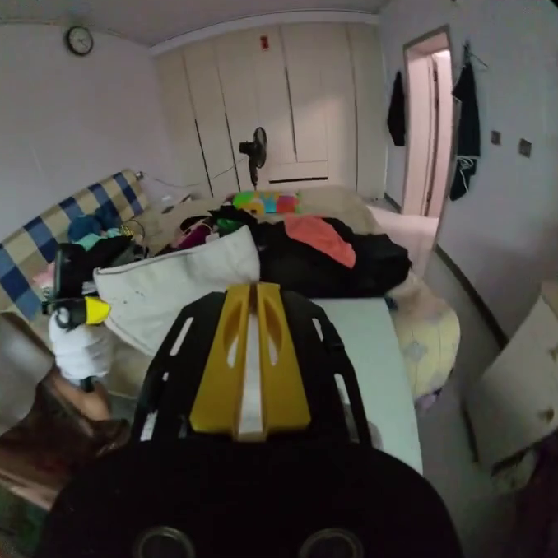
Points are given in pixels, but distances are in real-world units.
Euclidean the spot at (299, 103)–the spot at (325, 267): 3.15 m
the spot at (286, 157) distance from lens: 3.37 m
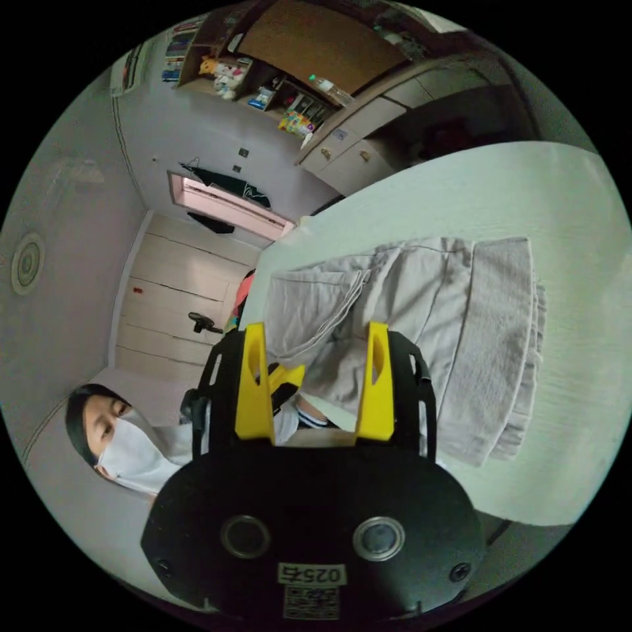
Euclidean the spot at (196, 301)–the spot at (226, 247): 1.38 m
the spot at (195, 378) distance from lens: 3.62 m
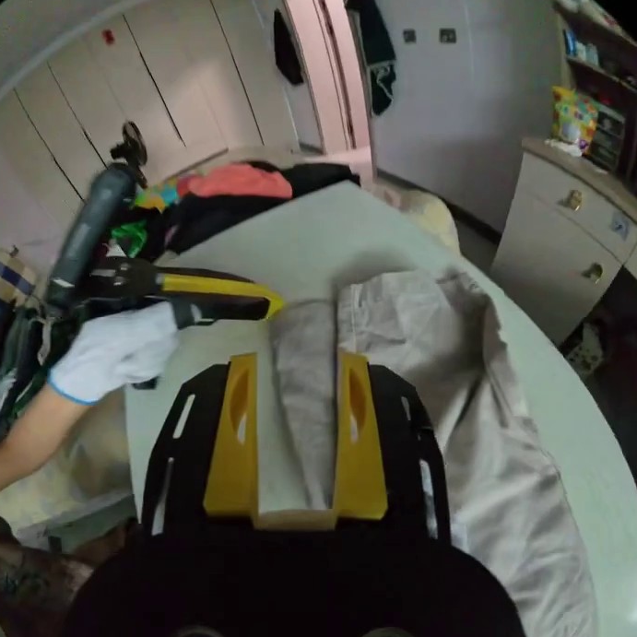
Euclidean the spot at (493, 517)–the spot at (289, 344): 0.26 m
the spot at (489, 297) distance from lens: 0.27 m
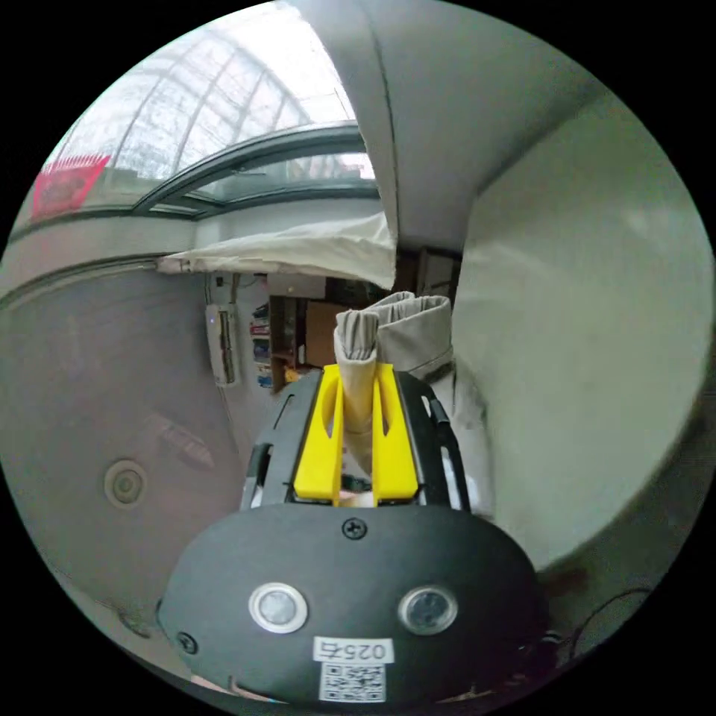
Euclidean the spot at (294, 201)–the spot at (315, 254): 0.67 m
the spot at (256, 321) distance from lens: 1.99 m
